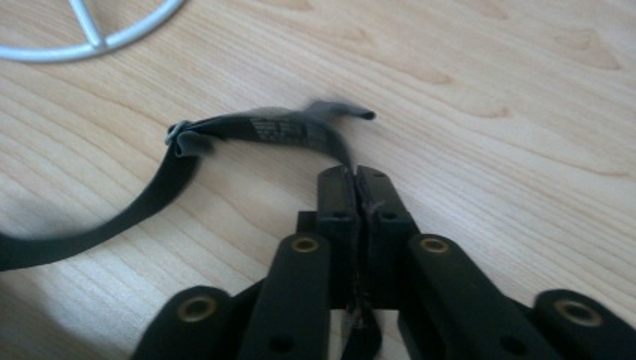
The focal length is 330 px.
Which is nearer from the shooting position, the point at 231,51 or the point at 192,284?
the point at 192,284

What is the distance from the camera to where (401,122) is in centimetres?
15.9

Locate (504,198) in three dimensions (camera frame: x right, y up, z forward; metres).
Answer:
(0.088, -0.009, 0.153)

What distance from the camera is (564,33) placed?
0.184m

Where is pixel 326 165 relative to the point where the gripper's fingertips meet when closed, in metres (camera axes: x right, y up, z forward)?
(-0.005, 0.013, 0.037)

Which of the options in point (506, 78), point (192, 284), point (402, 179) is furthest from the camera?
point (506, 78)

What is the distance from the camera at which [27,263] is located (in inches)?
5.01

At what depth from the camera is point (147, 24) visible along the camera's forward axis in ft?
0.517

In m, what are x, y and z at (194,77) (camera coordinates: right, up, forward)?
(-0.059, 0.049, 0.157)

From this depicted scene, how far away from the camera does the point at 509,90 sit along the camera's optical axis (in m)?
0.170

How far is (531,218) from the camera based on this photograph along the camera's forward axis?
15.1 cm

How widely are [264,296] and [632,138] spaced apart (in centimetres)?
20.9

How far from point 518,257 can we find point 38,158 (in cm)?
21.5

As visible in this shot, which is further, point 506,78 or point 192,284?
point 506,78

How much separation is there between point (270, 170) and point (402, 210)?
0.257ft

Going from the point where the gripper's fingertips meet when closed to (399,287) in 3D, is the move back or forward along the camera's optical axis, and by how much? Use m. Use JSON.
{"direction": "back", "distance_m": 0.032}

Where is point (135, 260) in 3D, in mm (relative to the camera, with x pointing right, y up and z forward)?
(-74, -33, 131)

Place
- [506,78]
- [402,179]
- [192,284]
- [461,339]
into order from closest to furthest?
[461,339] < [192,284] < [402,179] < [506,78]

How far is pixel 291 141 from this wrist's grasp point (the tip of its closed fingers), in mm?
46

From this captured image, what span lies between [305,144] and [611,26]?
0.638ft

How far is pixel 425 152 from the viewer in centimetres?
15.6

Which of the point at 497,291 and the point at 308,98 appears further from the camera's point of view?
the point at 308,98

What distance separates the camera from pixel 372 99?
16.1cm

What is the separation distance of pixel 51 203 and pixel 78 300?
0.042 m

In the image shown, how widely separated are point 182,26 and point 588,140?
21.5 cm

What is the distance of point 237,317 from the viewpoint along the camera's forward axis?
0.198 ft

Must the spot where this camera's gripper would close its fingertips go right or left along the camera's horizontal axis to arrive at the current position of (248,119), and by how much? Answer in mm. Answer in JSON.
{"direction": "left", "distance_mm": 35}
